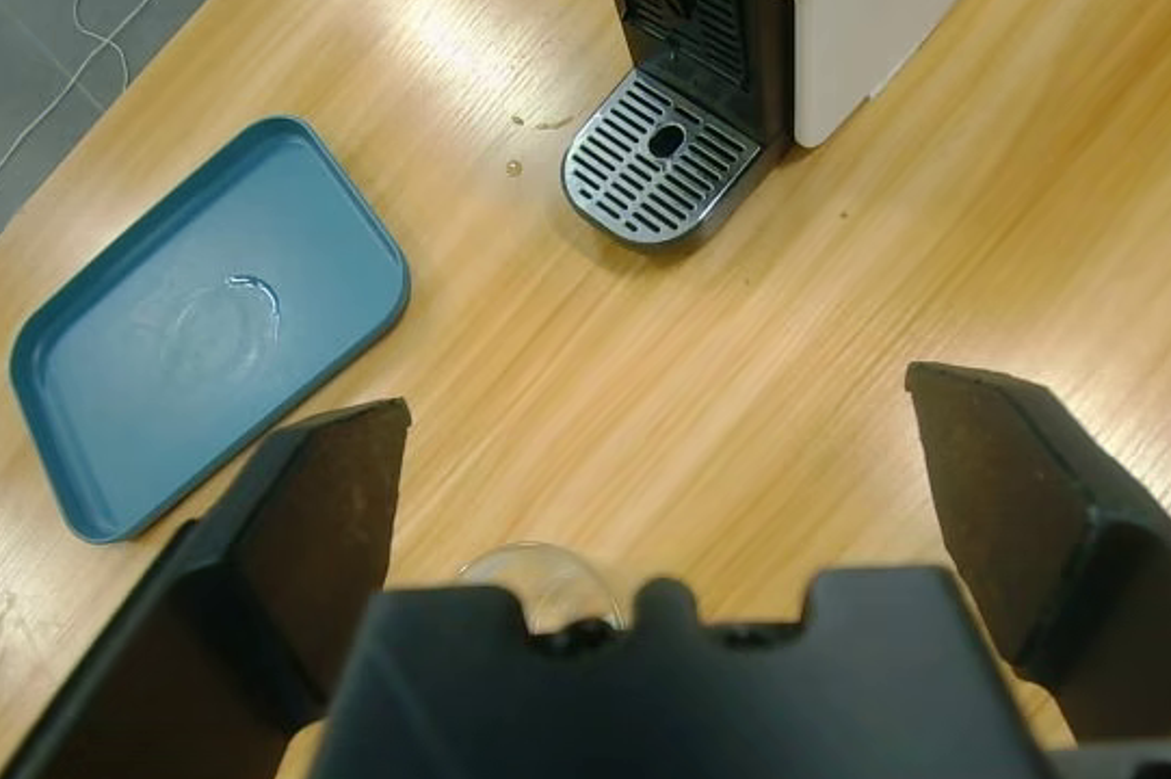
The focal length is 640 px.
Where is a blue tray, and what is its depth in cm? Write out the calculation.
Location: (262, 273)
Edges: (41, 453), (358, 195)
Size in pixels = √((358 − 41)² + (453 − 195)²) = 409 px
Actual size ≈ 24.1 cm
Depth = focal length × actual size / size in pixels = 640 × 24.1 / 409 = 37.7 cm
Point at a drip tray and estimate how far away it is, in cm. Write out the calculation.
Location: (652, 165)
Edges: (613, 235), (694, 105)
Size in pixels = √((694 − 613)² + (235 − 105)²) = 153 px
Actual size ≈ 7.6 cm
Depth = focal length × actual size / size in pixels = 640 × 7.6 / 153 = 31.8 cm
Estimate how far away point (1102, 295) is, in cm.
28.2
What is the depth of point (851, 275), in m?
0.306
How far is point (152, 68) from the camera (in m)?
0.429
